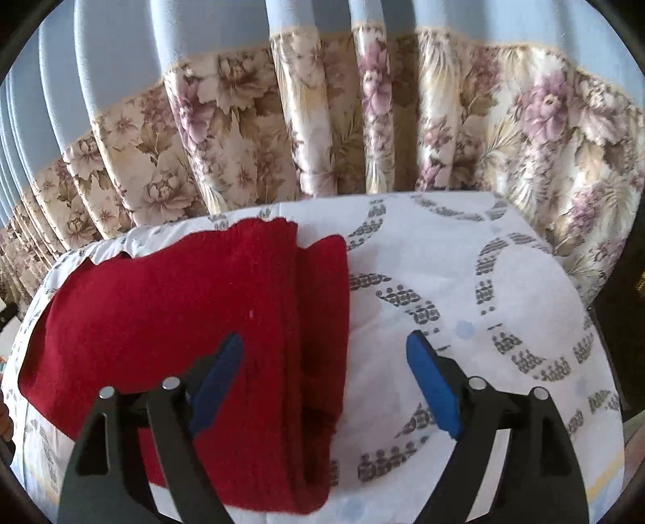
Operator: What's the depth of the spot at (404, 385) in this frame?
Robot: Roughly 14.6 centimeters from the viewpoint.
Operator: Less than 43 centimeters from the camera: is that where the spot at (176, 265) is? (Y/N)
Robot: Y.
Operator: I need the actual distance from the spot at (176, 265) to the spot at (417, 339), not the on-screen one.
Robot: Roughly 22.5 centimeters.
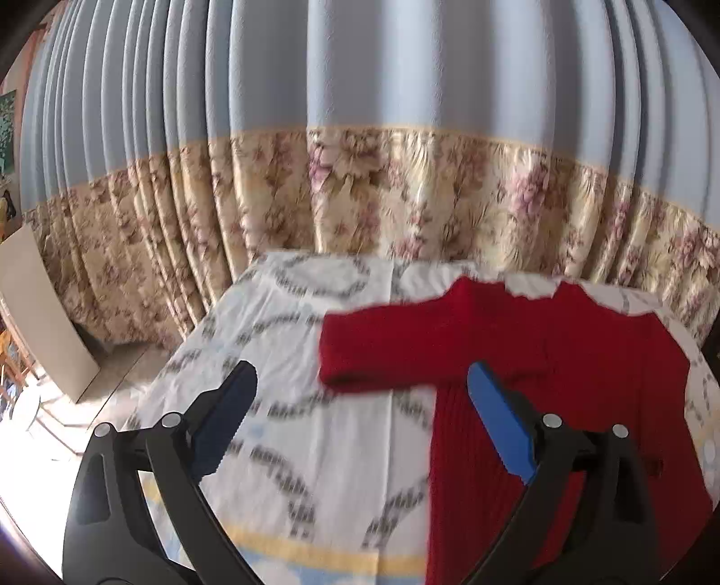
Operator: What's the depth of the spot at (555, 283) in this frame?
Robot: Roughly 46.6 centimeters from the viewpoint.
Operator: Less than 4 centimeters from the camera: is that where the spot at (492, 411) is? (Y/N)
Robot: N.
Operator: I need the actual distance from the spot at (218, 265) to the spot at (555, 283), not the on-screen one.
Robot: Roughly 87.9 centimeters.
